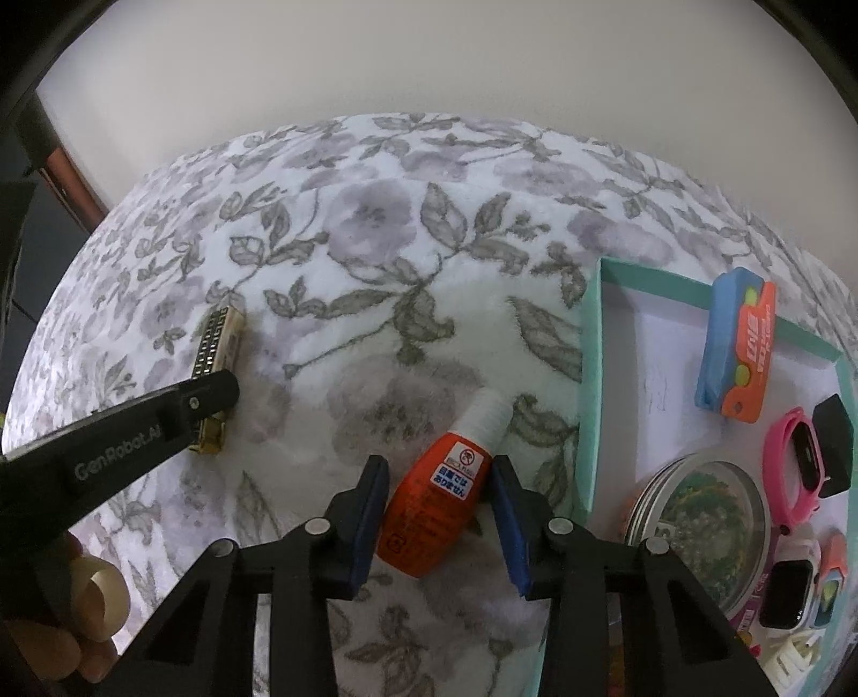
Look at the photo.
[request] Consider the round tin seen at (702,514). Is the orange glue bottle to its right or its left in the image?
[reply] Left.
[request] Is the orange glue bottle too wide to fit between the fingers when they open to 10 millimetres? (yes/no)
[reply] Yes.
